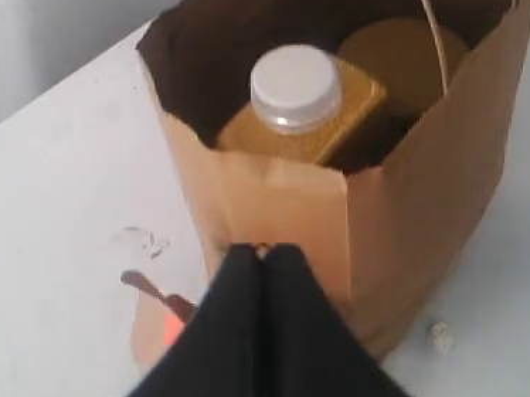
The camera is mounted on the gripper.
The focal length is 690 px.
Measured across, the cap at (294, 82) comes to 4.0 centimetres.
